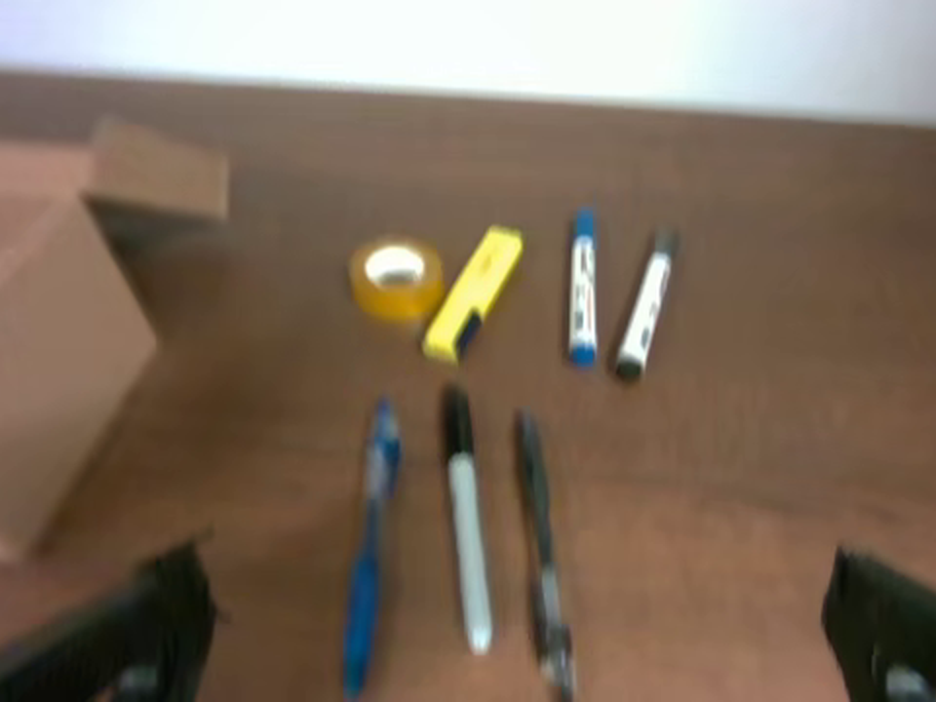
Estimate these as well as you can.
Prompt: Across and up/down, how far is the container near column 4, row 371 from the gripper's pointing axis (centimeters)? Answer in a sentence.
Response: To line the gripper up with the container near column 4, row 371 in its own frame, it should move 21cm left and 4cm down.

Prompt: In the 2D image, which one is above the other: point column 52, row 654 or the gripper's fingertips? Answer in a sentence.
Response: The gripper's fingertips appear above point column 52, row 654 in the 2D image.

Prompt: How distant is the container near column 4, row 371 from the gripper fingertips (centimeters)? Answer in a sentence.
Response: From the fingertips, the distance to the container near column 4, row 371 comes to 26cm.

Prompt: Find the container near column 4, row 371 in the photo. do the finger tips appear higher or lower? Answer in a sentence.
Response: The finger tips are lower in the photo.

